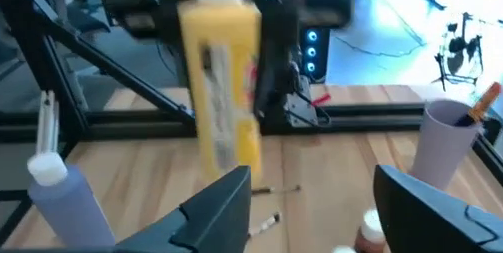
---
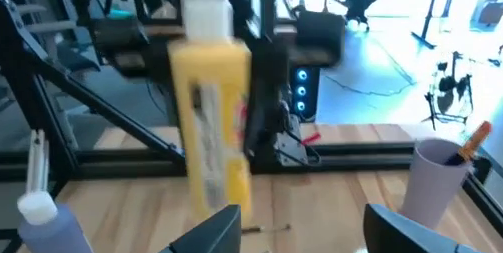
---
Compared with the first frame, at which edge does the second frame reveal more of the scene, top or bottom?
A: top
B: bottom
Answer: A: top
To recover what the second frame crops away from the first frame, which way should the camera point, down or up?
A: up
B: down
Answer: B: down
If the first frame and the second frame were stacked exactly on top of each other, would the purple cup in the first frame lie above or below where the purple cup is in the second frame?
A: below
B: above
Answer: B: above
